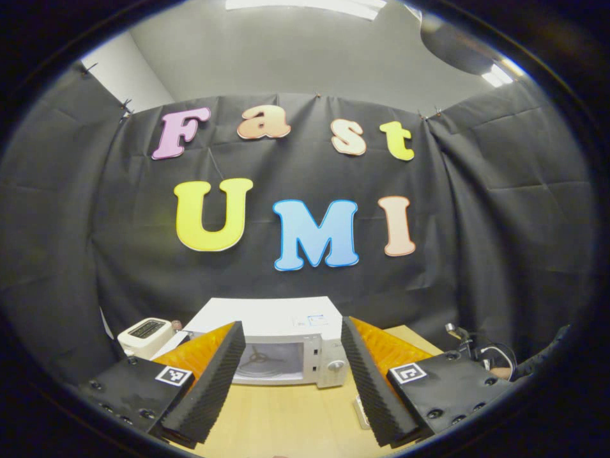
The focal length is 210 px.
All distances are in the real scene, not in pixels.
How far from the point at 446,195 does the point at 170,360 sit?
1.247 m

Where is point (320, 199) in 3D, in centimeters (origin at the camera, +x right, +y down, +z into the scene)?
(6.7, -14.3, 87.6)

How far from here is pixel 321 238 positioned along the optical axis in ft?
2.803

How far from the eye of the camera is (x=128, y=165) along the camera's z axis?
68.9cm

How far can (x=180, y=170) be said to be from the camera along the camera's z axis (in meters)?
0.766

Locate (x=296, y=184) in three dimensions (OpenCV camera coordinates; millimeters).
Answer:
(-34, -218, 863)

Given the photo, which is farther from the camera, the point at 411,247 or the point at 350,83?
the point at 350,83

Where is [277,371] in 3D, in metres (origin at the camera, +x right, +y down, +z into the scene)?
(-0.077, 0.506, 0.486)

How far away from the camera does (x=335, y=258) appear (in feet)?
2.792

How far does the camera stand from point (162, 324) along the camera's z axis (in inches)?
20.08

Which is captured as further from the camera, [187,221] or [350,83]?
[350,83]

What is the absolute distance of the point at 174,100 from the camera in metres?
1.711

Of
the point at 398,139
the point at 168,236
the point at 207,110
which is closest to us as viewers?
the point at 168,236

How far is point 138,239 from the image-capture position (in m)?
0.667

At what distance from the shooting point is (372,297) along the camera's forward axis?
2.773 ft

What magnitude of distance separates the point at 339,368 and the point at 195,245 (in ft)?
2.326

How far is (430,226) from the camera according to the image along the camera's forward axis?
0.937 metres

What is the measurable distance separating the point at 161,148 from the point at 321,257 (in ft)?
3.204

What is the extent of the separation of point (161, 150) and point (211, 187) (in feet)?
1.263

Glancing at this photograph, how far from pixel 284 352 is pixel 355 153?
99.6 centimetres

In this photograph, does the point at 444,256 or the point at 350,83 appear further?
the point at 350,83

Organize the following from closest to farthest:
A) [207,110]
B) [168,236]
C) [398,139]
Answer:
1. [168,236]
2. [207,110]
3. [398,139]

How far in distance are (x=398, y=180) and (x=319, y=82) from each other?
5.626 feet
